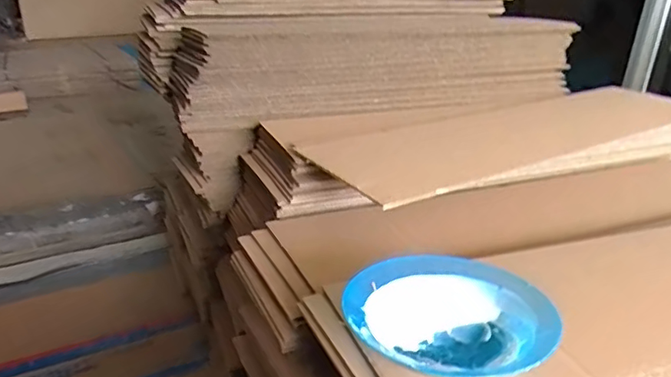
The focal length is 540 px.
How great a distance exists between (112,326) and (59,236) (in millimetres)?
572

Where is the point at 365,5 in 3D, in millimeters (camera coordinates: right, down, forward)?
(87, -540, 1633)

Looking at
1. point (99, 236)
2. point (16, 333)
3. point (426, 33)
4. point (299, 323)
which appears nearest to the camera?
point (299, 323)

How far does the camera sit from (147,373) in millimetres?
1361

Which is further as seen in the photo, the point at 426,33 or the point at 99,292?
the point at 99,292

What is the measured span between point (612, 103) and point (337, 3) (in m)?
0.80

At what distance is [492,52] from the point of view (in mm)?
1452

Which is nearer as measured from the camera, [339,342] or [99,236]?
[339,342]

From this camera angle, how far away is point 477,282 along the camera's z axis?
0.65 metres

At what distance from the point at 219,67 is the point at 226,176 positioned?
0.24 m

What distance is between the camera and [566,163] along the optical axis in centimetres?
122.2

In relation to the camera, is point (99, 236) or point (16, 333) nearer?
point (16, 333)

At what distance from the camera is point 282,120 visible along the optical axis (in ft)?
4.03

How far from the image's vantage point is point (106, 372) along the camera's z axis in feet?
4.42

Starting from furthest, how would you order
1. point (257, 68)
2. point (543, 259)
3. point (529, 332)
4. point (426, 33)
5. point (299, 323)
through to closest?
point (426, 33)
point (257, 68)
point (543, 259)
point (299, 323)
point (529, 332)

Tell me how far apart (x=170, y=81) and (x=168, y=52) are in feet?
0.25

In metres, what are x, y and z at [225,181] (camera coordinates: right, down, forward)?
(-0.249, -0.015, 1.229)

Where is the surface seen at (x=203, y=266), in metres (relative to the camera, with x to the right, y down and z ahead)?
(-0.327, 0.191, 1.334)

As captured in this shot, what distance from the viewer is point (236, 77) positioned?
3.854ft

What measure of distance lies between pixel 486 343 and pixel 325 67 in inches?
32.94

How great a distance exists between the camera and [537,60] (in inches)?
60.03

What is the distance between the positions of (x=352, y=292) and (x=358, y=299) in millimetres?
11

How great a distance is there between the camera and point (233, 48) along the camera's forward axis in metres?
1.14
